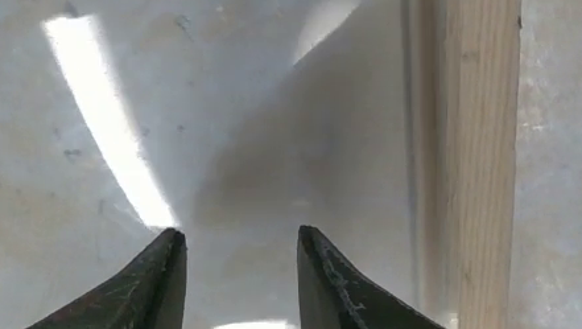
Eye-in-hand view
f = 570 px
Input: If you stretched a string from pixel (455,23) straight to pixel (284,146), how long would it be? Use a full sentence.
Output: The direct distance between pixel (455,23) and pixel (284,146) works out to 52 mm.
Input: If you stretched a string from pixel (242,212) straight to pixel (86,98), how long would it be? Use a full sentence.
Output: The direct distance between pixel (242,212) and pixel (86,98) works out to 53 mm.
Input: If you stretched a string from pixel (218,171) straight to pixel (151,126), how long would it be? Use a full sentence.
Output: The direct distance between pixel (218,171) and pixel (151,126) works out to 22 mm.
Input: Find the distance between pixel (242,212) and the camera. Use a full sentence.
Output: The distance between the lens and pixel (242,212) is 163 mm.
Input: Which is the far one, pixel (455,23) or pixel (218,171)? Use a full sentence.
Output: Of pixel (455,23) and pixel (218,171), the camera is farther from pixel (218,171).
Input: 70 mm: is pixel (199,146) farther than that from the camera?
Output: yes
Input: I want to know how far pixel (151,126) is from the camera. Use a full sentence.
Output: The camera is separated from pixel (151,126) by 154 mm.
